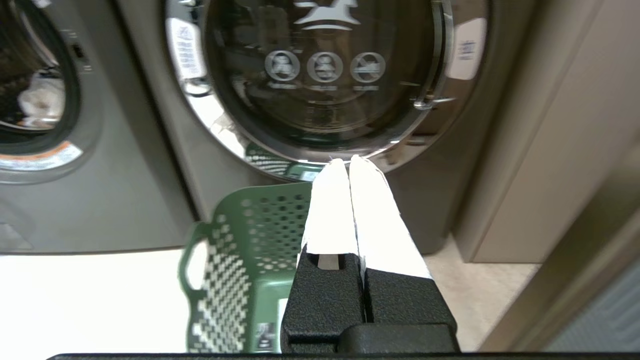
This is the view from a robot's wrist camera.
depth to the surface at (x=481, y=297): 84 cm.
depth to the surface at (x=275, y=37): 53 cm.
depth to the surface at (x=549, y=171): 68 cm.
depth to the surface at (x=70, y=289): 86 cm.
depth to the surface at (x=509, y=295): 84 cm.
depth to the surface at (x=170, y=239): 93 cm.
